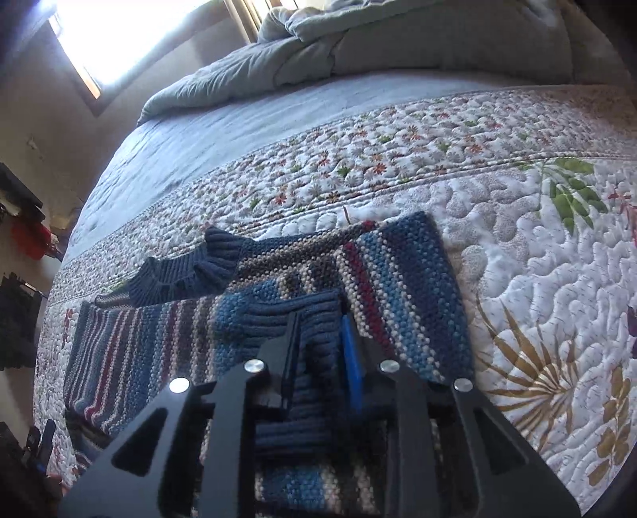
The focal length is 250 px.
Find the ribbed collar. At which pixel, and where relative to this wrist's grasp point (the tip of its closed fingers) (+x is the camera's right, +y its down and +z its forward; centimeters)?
[191,267], offset (-13.2, -3.1, 9.4)

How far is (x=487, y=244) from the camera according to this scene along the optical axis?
137 mm

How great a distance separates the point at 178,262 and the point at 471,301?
10.87 inches

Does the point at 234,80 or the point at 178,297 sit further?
the point at 234,80

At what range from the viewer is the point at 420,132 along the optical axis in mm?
211

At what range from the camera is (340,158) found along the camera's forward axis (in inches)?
9.12

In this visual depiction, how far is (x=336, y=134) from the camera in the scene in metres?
0.259

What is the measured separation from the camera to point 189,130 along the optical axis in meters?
0.544

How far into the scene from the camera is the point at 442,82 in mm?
255

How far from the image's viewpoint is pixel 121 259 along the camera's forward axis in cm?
32.4

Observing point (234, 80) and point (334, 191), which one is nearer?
point (334, 191)

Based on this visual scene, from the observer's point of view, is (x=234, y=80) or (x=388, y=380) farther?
(x=234, y=80)

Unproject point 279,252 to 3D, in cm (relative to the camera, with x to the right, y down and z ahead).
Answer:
(-3.2, -0.7, 18.5)

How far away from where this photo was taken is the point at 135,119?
3.974 ft

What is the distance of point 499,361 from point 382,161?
188 mm

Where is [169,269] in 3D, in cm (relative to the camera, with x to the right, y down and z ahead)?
(-17.2, 0.8, 24.0)

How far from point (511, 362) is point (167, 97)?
115.3cm

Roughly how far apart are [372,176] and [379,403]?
18.7cm
